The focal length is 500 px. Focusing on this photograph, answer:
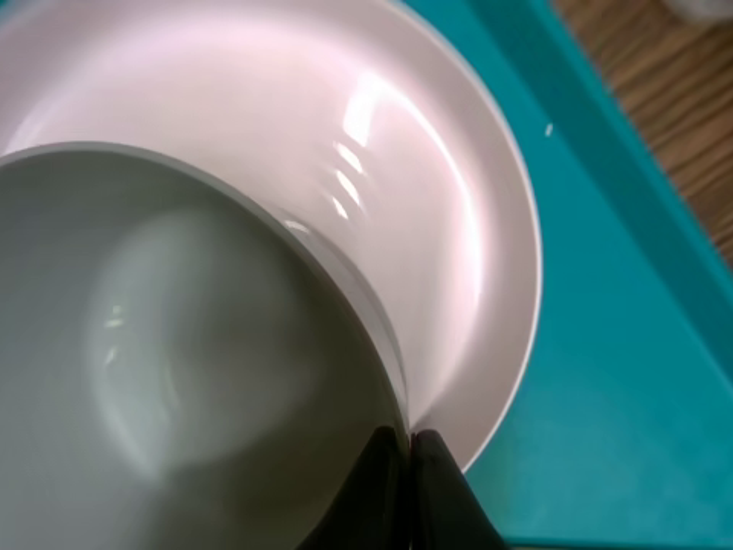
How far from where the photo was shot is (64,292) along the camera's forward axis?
0.16m

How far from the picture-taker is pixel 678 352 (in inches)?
6.95

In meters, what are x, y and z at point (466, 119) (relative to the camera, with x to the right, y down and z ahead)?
(0.034, -0.053, 0.168)

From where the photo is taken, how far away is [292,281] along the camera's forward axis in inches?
6.28

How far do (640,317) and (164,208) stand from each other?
0.17 meters

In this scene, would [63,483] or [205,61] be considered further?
[205,61]

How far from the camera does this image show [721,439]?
0.588 feet

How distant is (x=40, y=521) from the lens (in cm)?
14.3

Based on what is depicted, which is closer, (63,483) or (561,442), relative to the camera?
(63,483)

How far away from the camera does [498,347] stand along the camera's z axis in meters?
0.17

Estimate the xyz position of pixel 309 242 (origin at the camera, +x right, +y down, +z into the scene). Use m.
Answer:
(-0.019, -0.011, 0.169)

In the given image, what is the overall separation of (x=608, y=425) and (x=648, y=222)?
77mm

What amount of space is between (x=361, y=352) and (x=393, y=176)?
0.201 ft

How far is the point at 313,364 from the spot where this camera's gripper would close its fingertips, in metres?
0.07

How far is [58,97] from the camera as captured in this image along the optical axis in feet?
0.55

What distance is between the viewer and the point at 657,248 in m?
0.17

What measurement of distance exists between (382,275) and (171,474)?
92mm

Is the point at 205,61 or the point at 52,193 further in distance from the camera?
the point at 205,61

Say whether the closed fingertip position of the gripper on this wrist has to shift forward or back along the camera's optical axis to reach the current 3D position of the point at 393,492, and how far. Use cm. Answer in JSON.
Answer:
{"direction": "back", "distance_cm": 2.6}

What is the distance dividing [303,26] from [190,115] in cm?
4.8

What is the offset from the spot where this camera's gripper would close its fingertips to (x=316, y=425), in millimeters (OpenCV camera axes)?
(-22, 12, 59)

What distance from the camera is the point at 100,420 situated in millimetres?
159

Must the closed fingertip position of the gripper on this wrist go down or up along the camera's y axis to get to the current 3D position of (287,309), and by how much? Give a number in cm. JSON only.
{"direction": "up", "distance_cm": 2.3}

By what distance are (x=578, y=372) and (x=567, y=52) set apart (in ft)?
0.36

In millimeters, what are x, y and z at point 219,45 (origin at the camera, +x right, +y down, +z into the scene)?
(-49, -78, 171)
